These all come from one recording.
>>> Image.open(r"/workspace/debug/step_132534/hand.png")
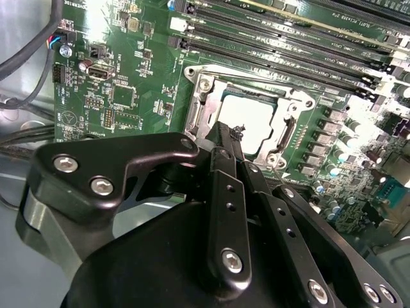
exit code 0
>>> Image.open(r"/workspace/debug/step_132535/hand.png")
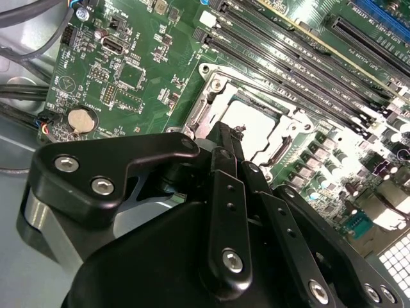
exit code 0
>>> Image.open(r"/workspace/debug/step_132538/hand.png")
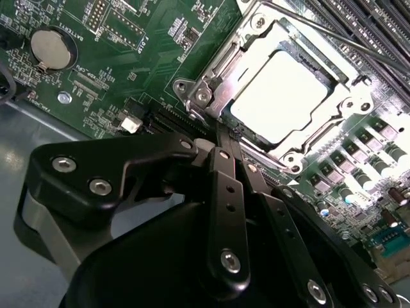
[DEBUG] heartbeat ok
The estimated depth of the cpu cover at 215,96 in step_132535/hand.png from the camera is 7 inches.
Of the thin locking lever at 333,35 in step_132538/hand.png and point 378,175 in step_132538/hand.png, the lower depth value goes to the thin locking lever at 333,35 in step_132538/hand.png.
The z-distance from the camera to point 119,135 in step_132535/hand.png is 8 inches.
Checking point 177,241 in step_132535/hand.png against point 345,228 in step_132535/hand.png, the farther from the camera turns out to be point 345,228 in step_132535/hand.png.
